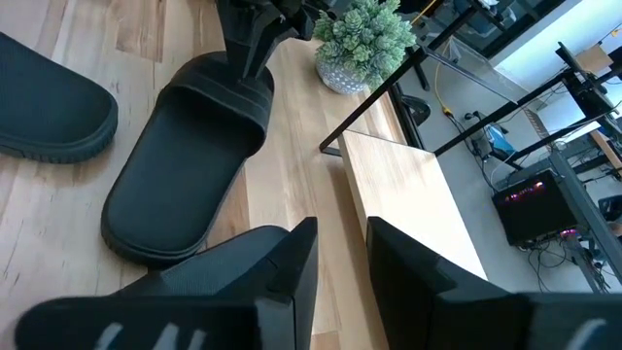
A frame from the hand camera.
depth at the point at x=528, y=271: 251.3 cm
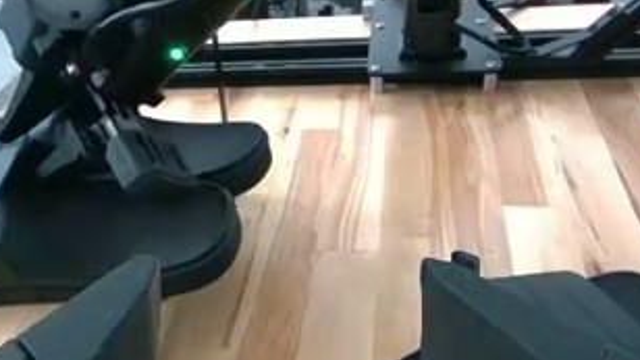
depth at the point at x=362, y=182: 56.2 cm
